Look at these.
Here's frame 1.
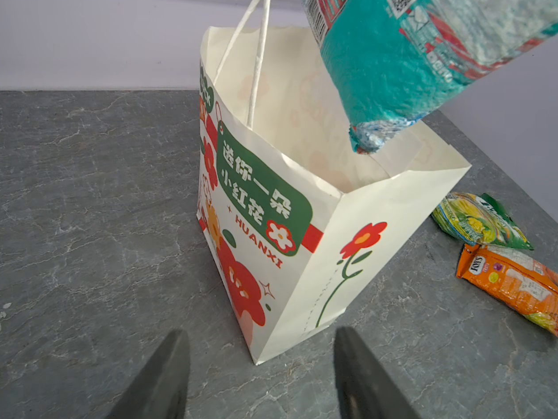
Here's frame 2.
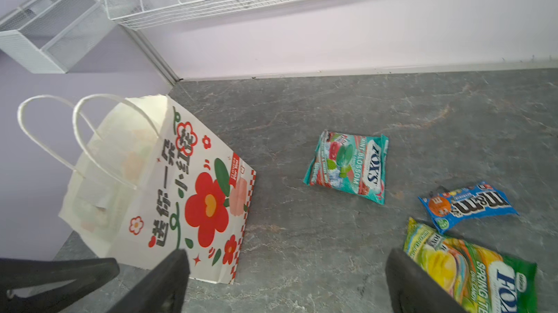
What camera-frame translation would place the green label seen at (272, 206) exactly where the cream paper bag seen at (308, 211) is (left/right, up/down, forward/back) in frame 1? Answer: right 2.0 centimetres; down 0.1 centimetres; back 2.3 centimetres
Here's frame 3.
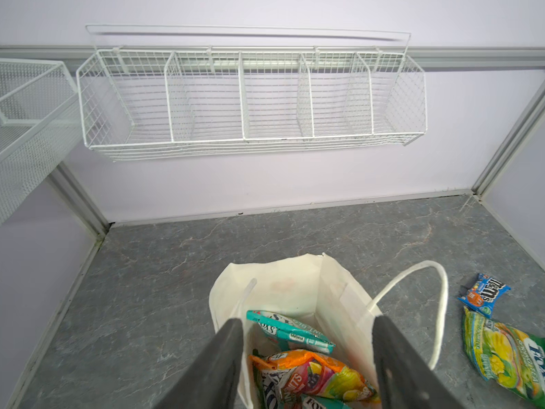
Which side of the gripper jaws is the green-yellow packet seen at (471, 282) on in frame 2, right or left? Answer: right
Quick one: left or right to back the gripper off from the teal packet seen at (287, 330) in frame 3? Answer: right
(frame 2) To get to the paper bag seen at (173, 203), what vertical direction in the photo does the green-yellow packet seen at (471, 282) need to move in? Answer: up
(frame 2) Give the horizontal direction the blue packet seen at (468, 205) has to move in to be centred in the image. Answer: left
